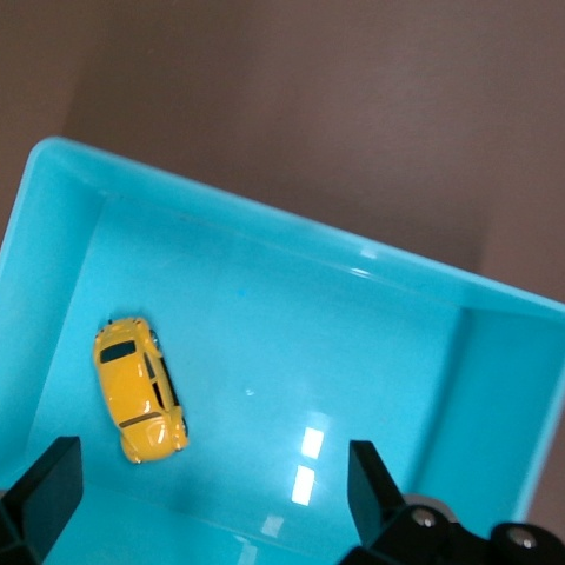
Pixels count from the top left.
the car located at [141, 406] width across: 4.5 cm
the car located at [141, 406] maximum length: 10.3 cm
